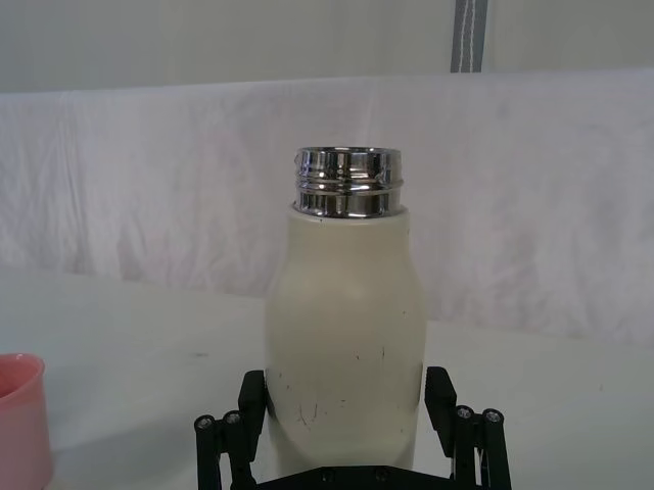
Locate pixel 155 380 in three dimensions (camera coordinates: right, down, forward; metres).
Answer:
(-0.172, 0.127, 0.394)

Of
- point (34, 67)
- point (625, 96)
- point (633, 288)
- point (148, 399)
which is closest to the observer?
point (148, 399)

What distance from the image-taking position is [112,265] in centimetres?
74.4

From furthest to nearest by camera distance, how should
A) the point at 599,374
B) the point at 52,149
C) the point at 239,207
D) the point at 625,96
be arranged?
the point at 52,149, the point at 239,207, the point at 625,96, the point at 599,374

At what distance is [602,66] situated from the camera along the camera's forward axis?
24.86 inches

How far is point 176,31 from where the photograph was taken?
85.8 centimetres

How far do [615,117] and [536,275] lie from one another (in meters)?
0.209

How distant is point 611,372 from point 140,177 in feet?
2.333

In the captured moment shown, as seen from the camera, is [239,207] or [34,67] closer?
[239,207]

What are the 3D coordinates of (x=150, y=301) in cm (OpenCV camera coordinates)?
(-26.1, 7.3, 58.3)

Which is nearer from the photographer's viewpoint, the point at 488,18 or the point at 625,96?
the point at 625,96

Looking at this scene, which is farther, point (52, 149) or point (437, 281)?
point (52, 149)

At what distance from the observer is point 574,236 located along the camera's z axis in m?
0.511

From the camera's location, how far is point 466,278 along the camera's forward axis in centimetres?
56.1

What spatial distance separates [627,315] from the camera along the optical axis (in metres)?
0.517

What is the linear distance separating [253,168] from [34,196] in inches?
18.61

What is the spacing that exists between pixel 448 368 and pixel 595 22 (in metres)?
0.599

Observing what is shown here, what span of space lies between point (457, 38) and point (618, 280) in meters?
0.464

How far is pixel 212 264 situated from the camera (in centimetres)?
67.8

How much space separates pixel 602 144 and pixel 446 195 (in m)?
0.190

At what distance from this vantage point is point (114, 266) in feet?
2.439

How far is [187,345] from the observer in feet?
1.513

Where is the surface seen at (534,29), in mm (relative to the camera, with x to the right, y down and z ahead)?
(335, -365, 654)
